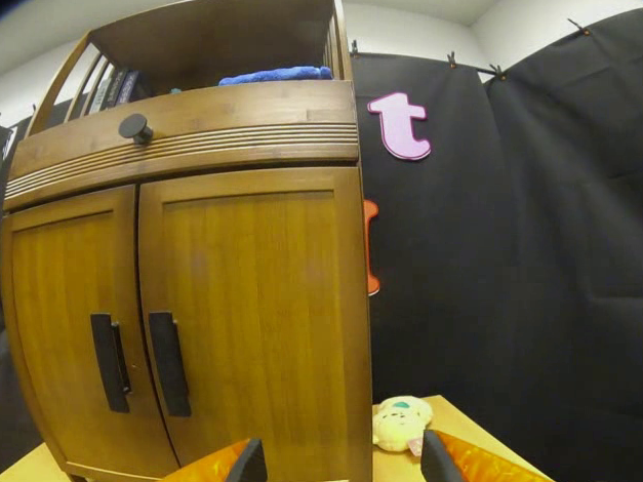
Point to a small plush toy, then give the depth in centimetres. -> (x=400, y=425), 63 cm
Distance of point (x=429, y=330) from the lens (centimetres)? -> 99 cm.
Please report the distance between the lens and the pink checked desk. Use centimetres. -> Can't see any pink checked desk.
